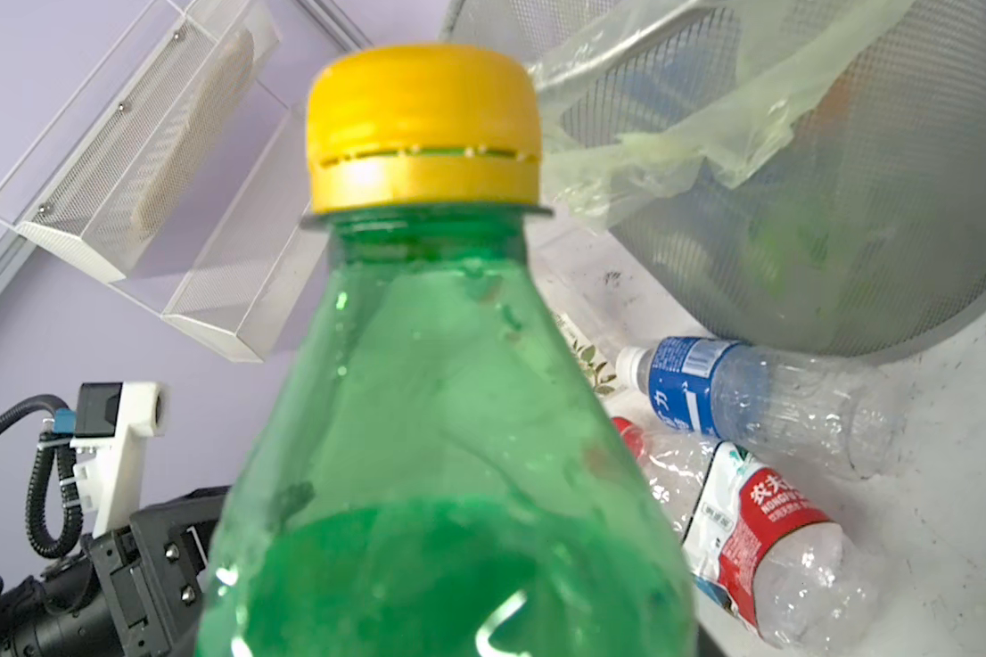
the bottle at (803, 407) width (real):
5.7 centimeters
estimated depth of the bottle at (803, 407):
32.6 centimeters
